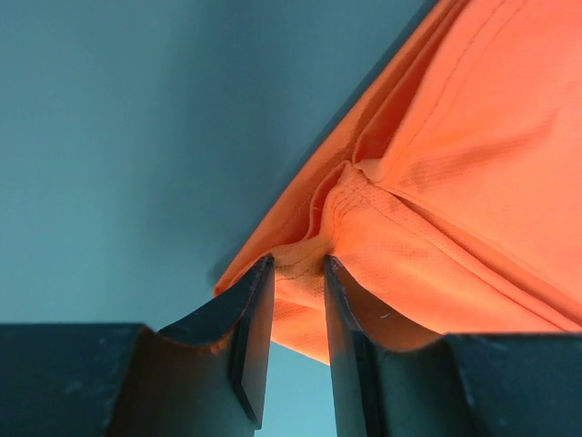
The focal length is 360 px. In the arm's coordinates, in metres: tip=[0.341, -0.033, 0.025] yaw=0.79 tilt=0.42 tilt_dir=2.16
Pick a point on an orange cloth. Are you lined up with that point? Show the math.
Orange cloth: pixel (441, 193)
Where the gripper would land: (297, 264)
Gap right in the image ≈ 0.056 m
Gap up in the image ≈ 0.030 m
Image right, in the arm's axes = (cos(yaw), sin(yaw)) = (cos(0.79), sin(0.79)) = (0.704, 0.710)
Image up, in the arm's axes = (-sin(yaw), cos(yaw)) = (-0.710, 0.704)
Move = gap right × image right + gap up × image up = 0.056 × (0.704, 0.710) + 0.030 × (-0.710, 0.704) = (0.018, 0.061) m
New position = tip + move = (0.341, -0.033) + (0.018, 0.061) = (0.359, 0.028) m
Distance to move = √(0.018² + 0.061²) = 0.064 m
Lined up (within 0.02 m)? 0.064 ≥ 0.02, so no
